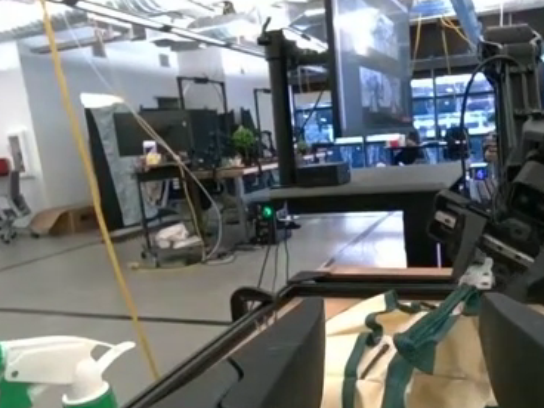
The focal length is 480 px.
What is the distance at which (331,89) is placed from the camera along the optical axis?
3.435 feet

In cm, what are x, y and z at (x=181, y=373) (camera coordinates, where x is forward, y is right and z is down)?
(56.8, -10.3, 19.6)

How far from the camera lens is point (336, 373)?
336mm

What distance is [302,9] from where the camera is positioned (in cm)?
527.1

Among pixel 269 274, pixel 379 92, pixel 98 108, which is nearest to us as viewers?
pixel 379 92

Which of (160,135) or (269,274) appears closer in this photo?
(269,274)

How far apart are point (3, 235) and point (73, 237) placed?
2.584 ft

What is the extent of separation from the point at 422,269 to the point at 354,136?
1.229 feet

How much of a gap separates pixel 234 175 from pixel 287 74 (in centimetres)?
391.9

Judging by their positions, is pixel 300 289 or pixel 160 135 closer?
pixel 300 289

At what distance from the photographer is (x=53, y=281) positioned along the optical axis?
470.0 centimetres

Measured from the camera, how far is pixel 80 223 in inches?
258.18

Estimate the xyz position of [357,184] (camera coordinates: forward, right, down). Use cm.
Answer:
(118.7, 21.5, -5.0)

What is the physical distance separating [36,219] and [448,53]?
5295 mm

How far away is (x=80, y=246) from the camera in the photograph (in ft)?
19.587

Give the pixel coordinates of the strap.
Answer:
(447, 312)

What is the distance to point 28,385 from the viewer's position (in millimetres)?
306

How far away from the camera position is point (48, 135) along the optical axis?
6551mm
